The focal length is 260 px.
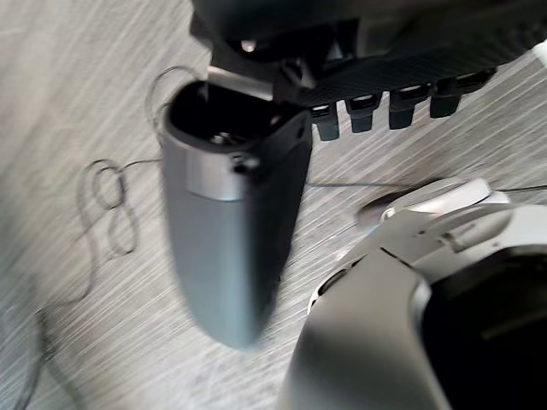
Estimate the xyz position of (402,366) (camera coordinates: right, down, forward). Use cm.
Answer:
(2.3, 3.0, 4.8)

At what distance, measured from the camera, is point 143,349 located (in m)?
0.772

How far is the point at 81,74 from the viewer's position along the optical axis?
26.44 inches

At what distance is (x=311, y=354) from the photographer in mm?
70

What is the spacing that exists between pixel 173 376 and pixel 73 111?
2.621 feet

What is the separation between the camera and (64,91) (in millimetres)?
681

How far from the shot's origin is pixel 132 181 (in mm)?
700

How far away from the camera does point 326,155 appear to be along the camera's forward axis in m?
0.579

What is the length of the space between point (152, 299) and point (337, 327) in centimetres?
82.2

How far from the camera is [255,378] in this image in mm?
744

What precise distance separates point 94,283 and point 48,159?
0.370 m

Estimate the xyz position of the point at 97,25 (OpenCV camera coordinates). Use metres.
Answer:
(-0.457, -0.459, 0.641)

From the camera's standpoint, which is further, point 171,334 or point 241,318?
point 171,334

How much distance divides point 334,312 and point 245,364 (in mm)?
799

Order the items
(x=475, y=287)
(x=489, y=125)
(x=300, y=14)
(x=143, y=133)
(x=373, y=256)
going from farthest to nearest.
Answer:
1. (x=143, y=133)
2. (x=489, y=125)
3. (x=373, y=256)
4. (x=475, y=287)
5. (x=300, y=14)

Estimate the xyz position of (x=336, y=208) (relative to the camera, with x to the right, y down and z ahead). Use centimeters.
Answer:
(13.7, 0.2, 62.3)

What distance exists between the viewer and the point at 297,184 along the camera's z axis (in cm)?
6.9

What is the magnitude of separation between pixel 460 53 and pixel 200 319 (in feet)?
0.303

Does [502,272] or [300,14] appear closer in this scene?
[300,14]

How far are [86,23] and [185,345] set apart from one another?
35.67 inches

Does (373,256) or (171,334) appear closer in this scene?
(373,256)

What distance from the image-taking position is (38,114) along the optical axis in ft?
2.265

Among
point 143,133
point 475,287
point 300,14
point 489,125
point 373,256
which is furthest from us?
point 143,133
